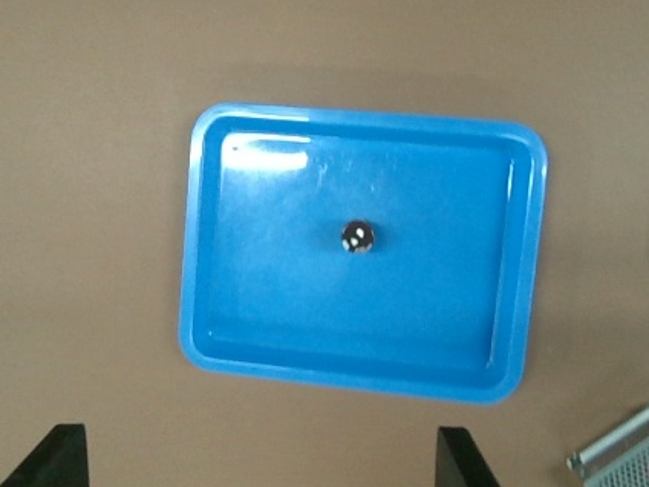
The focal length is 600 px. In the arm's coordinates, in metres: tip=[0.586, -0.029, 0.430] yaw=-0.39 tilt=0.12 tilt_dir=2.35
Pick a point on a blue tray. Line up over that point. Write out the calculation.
Blue tray: at (421, 316)
Spot straight below the gripper: (338, 278)
Offset right in the picture ≈ 0.082 m
Offset up in the picture ≈ -0.038 m
Picture right, in the arm's axes = (cos(yaw), sin(yaw)) = (cos(-0.39), sin(-0.39)) = (0.925, -0.380)
Picture up, in the arm's axes = (-sin(yaw), cos(yaw)) = (0.380, 0.925)
Move = offset right × picture right + offset up × picture up = 0.082 × (0.925, -0.380) + (-0.038) × (0.380, 0.925) = (0.061, -0.066) m
Target = tip + move = (0.586, -0.029) + (0.061, -0.066) = (0.647, -0.095) m
Length of the move = √(0.061² + (-0.066)²) = 0.090 m
Already lined up (within 0.02 m)? 0.090 ≥ 0.02, so no
